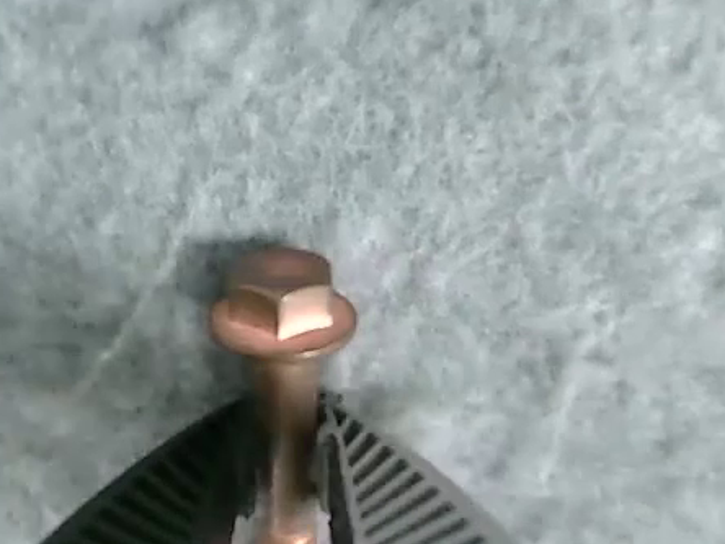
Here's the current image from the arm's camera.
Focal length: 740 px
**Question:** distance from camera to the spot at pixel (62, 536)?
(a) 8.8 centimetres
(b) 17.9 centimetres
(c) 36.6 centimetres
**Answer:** a

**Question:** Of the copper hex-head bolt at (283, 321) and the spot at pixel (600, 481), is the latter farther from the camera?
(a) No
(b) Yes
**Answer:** b

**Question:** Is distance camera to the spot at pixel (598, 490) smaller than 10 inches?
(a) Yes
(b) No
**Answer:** a

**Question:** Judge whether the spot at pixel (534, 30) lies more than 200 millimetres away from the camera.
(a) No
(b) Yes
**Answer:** a

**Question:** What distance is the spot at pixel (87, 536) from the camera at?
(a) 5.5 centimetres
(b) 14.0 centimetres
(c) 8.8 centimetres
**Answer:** c

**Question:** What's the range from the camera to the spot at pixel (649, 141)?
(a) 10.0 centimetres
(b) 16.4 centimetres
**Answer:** a

